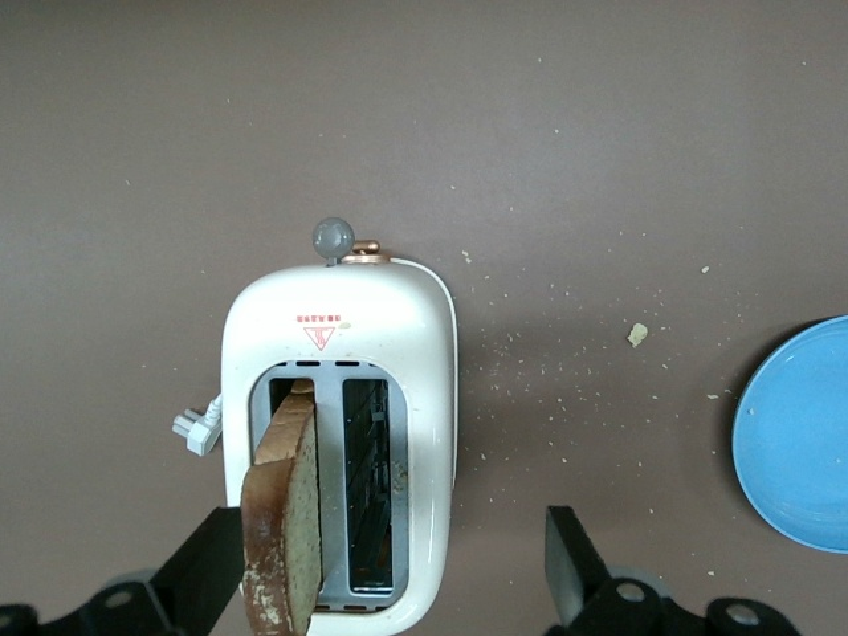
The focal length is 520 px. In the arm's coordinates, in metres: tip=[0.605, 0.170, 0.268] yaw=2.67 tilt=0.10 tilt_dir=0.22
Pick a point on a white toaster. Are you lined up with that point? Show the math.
White toaster: pixel (338, 333)
Going straight down, the gripper lands at: (426, 405)
Gap right in the image ≈ -0.047 m
Gap up in the image ≈ 0.040 m
Image right, in the arm's axes = (cos(yaw), sin(yaw)) = (cos(2.67), sin(2.67)) = (-0.891, 0.454)
Image up, in the arm's axes = (-sin(yaw), cos(yaw)) = (-0.454, -0.891)
Move = gap right * image right + gap up * image up = -0.047 * (-0.891, 0.454) + 0.040 * (-0.454, -0.891) = (0.024, -0.057) m
New position = tip + move = (0.605, 0.170) + (0.024, -0.057) = (0.629, 0.113) m
Length of the move = sqrt(0.024^2 + (-0.057)^2) = 0.062 m
Lined up (within 0.02 m)? 0.062 >= 0.02, so no
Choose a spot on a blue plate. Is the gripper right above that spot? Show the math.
Blue plate: pixel (802, 437)
Going straight down, the gripper lands at: (426, 405)
Gap right in the image ≈ 0.302 m
Gap up in the image ≈ -0.076 m
Image right, in the arm's axes = (cos(yaw), sin(yaw)) = (cos(2.67), sin(2.67)) = (-0.891, 0.454)
Image up, in the arm's axes = (-sin(yaw), cos(yaw)) = (-0.454, -0.891)
Move = gap right * image right + gap up * image up = 0.302 * (-0.891, 0.454) + (-0.076) * (-0.454, -0.891) = (-0.235, 0.205) m
New position = tip + move = (0.605, 0.170) + (-0.235, 0.205) = (0.370, 0.375) m
Length of the move = sqrt((-0.235)^2 + 0.205^2) = 0.312 m
Lined up (within 0.02 m)? 0.312 >= 0.02, so no
